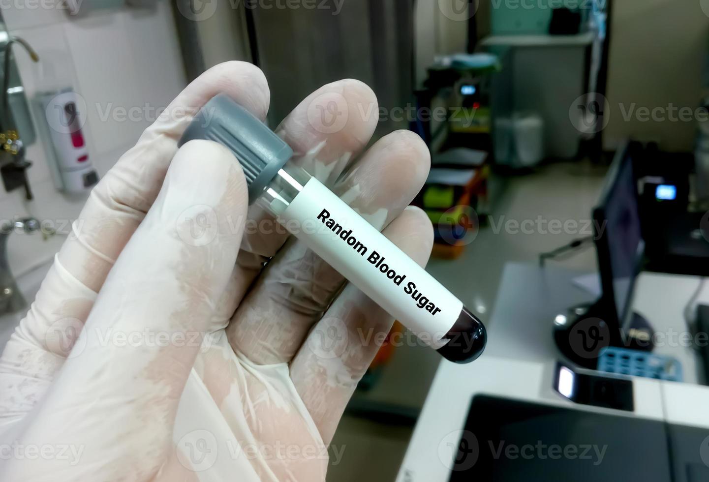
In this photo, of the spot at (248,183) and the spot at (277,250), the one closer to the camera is the spot at (248,183).
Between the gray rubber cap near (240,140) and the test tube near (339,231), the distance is 1 in.
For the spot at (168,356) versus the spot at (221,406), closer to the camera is the spot at (168,356).
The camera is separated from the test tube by 6 in.
